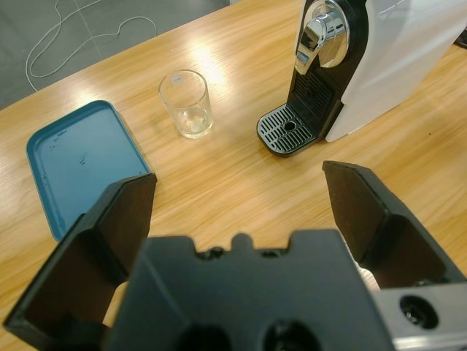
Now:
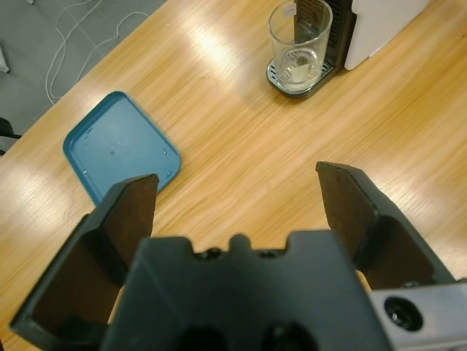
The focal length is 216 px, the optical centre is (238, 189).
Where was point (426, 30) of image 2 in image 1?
[399, 122]
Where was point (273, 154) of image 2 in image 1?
[248, 203]
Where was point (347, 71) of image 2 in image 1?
[326, 142]
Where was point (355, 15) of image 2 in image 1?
[343, 103]
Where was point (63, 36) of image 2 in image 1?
[61, 17]
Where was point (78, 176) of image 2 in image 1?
[35, 179]
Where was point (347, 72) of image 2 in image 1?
[326, 144]
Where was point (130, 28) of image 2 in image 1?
[133, 30]
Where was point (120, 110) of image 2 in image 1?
[102, 120]
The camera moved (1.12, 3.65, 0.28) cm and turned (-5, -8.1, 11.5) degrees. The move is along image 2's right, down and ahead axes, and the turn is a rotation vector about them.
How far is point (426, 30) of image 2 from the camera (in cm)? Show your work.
Same point in image 1: (399, 122)
Lens distortion: too large to triangulate
Estimated depth ≈ 31.9 cm
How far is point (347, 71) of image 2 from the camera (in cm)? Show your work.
Same point in image 1: (326, 142)
Lens distortion: small
Corrected for the turn = (326, 142) rotated by (5, 8.1, -11.5) degrees = (352, 96)
Disparity in y = 96 - 71 = 25 px
Pixels from centre = 96 - 189 = -93 px
Depth = (focal length * move down - pixels from centre * move ahead) / disparity = (216 * 3.65 - (-93) * 0.28) / 25 = (788.4 - (-26.04)) / 25 = 814.44 / 25 = 32.6 cm
